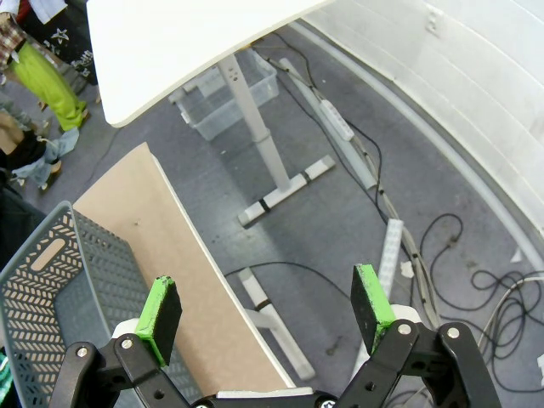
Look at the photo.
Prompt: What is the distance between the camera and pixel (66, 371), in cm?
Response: Somewhere near 7.1 centimeters.

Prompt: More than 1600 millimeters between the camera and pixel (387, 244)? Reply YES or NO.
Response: NO

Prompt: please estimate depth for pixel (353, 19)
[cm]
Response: Depth: 130.6 centimeters.

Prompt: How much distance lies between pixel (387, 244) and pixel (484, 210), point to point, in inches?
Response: 19.0 inches or so.

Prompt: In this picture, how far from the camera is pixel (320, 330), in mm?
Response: Its depth is about 1156 millimeters.

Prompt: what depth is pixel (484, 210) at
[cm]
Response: It's 112.9 centimeters away.

